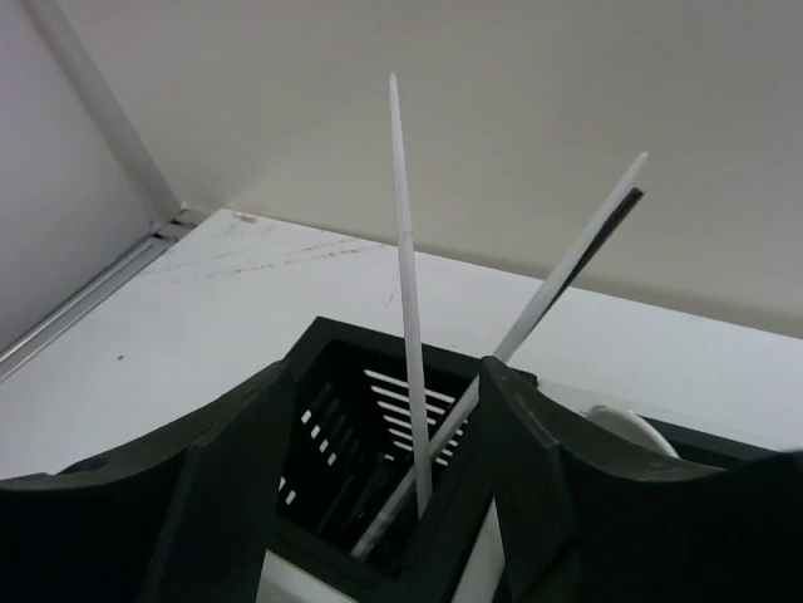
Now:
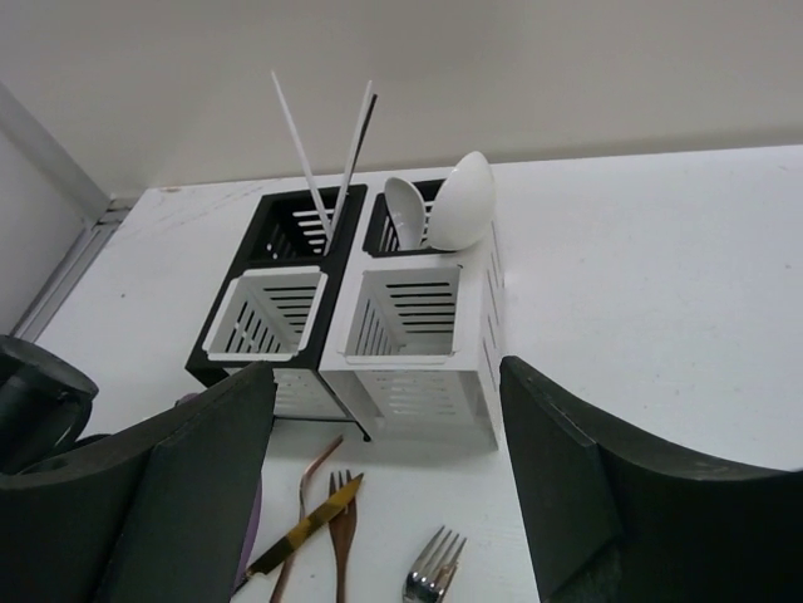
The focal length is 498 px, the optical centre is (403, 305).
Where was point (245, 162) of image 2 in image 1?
[344, 210]
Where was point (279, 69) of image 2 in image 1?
[423, 90]
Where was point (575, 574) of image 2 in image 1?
on the gripper
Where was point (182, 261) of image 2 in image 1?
[213, 332]
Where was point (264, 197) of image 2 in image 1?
[319, 325]
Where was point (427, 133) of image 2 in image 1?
[640, 246]
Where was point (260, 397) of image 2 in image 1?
on the gripper
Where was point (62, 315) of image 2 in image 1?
[45, 358]
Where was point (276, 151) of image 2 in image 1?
[389, 207]
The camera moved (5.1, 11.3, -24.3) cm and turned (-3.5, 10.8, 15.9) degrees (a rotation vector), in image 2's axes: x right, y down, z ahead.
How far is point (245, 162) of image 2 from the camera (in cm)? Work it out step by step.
In image 1: (344, 210)
Lens distortion: small
Corrected for the turn = (344, 210) rotated by (3.5, -10.8, -15.9) degrees = (215, 208)
Shift in y = 208 - 162 = 46 px
Pixels from centre = 208 - 305 = -97 px
Depth = (focal length * move down - pixels from centre * move ahead) / shift = (498 * 11.3 - (-97) * (-24.3)) / 46 = (5627.4 - 2357.1) / 46 = 3270.3 / 46 = 71.1 cm
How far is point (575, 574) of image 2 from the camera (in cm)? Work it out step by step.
In image 1: it moves with the camera, so can't triangulate
Depth by eye ~ 8.4 cm
